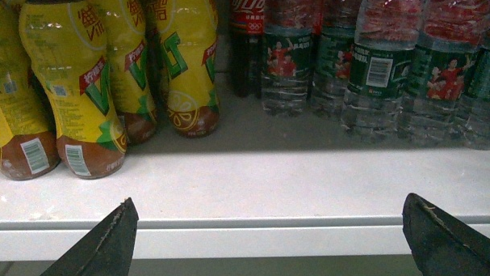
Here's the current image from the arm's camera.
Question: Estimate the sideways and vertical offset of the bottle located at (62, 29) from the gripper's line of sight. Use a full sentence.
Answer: Before approaching the bottle located at (62, 29), the arm must first move 0.149 meters left and 0.018 meters up.

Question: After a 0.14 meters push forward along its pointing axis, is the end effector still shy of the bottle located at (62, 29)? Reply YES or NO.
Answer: YES.

